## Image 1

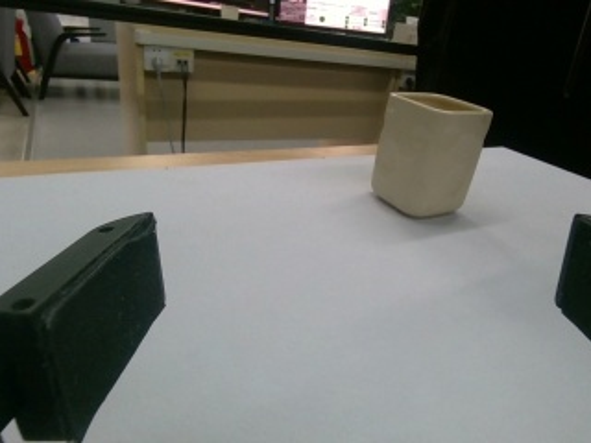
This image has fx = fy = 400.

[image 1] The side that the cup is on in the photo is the right.
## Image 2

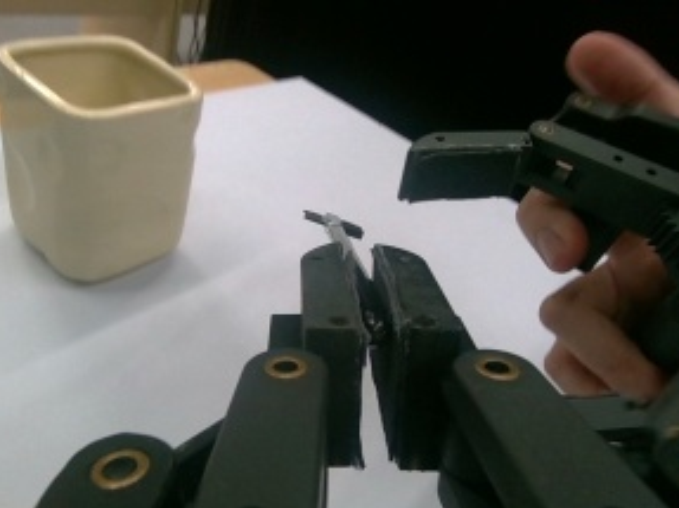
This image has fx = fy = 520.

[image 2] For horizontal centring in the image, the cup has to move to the right.
